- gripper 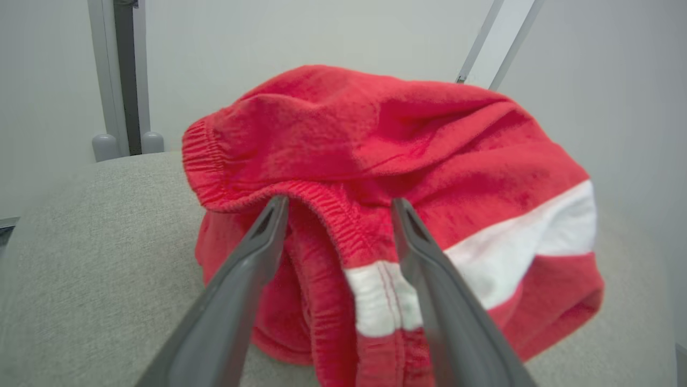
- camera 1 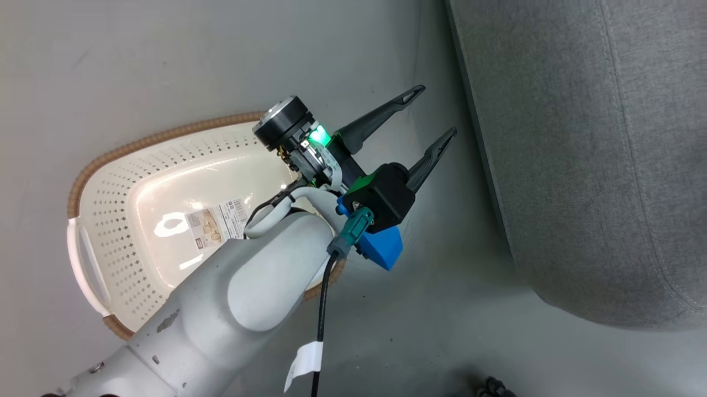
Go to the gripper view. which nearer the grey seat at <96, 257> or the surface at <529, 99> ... The grey seat at <96, 257>.
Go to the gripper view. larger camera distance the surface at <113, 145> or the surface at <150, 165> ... The surface at <113, 145>.
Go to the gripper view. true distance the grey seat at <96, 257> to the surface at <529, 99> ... 114.9 cm.
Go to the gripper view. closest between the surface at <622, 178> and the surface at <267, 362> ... The surface at <267, 362>.
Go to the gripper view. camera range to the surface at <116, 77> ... 44.2 cm.
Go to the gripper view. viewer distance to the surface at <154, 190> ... 24.8 cm.
